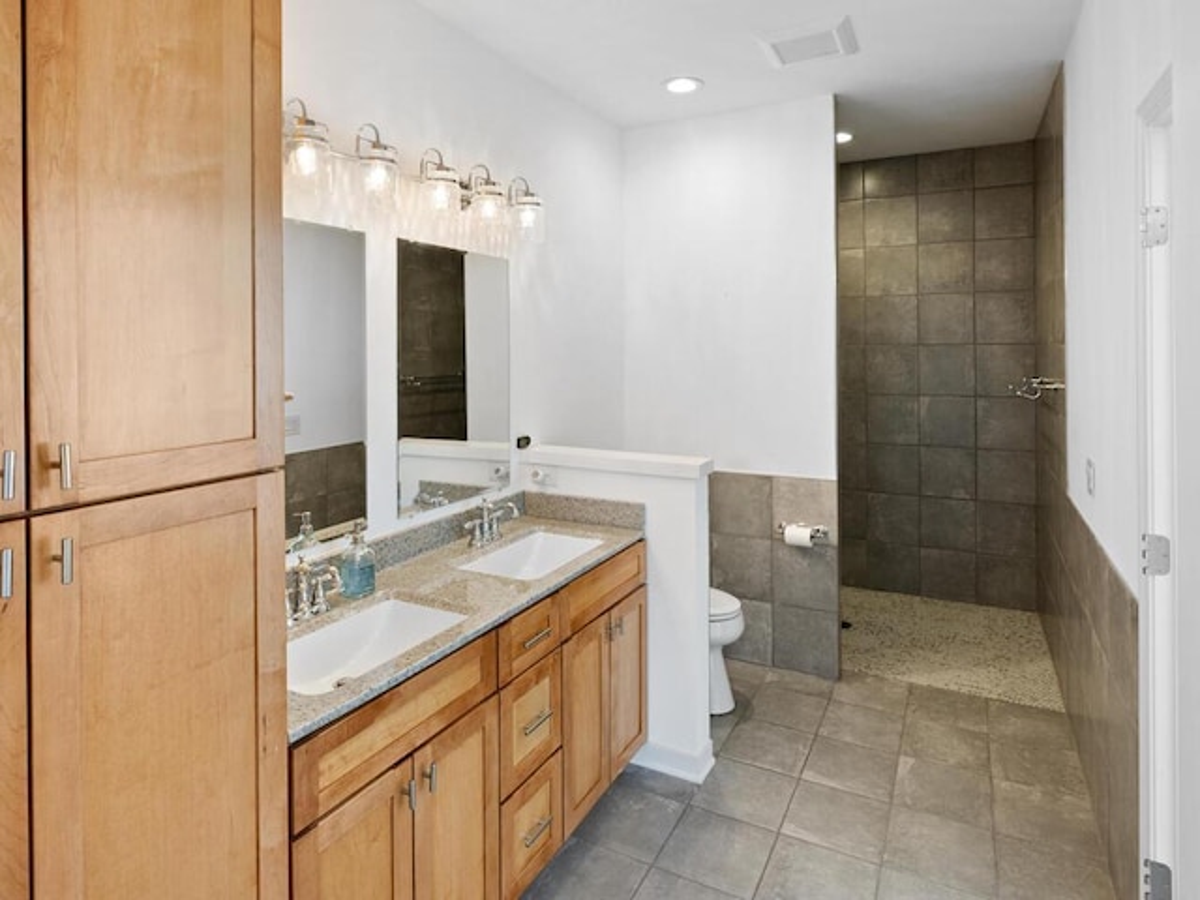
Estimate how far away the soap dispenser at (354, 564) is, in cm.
202.0
